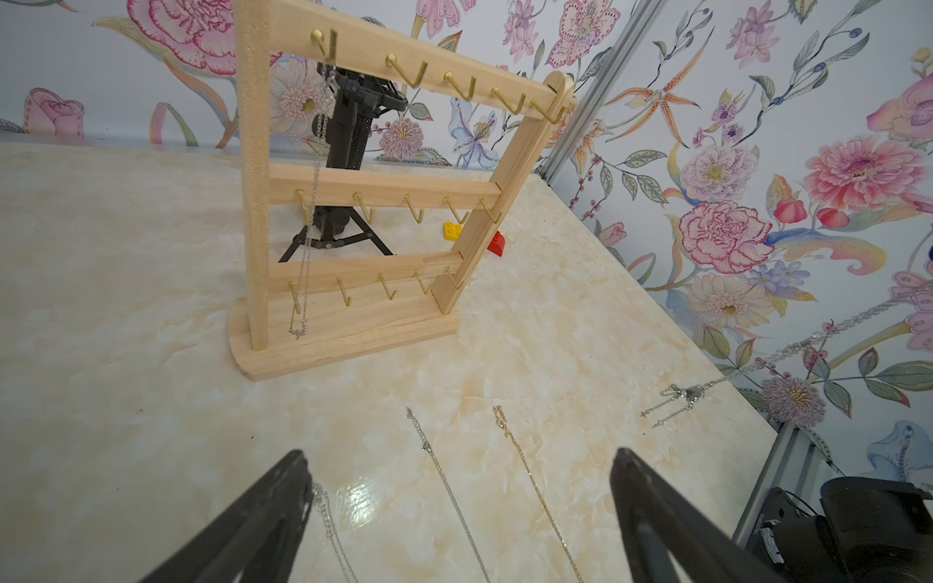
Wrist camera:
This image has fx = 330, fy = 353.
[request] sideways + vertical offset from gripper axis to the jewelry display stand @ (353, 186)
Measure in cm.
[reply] left by 7.9 cm, up by 4.0 cm
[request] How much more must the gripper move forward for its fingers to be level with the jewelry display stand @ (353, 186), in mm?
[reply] 181 mm
